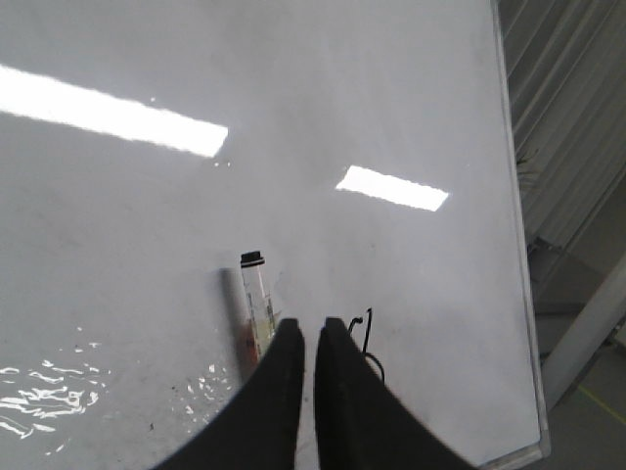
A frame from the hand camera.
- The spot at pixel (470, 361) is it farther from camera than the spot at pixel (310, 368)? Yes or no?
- yes
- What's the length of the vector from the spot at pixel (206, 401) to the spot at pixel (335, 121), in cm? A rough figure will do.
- roughly 25 cm
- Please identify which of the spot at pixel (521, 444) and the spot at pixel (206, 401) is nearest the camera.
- the spot at pixel (206, 401)
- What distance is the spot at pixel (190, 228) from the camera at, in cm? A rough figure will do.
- roughly 30 cm
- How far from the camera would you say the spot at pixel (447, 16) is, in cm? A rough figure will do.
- roughly 58 cm
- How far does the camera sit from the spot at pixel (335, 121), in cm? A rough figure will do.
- roughly 42 cm
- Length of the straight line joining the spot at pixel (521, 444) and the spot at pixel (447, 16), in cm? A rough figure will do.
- roughly 53 cm
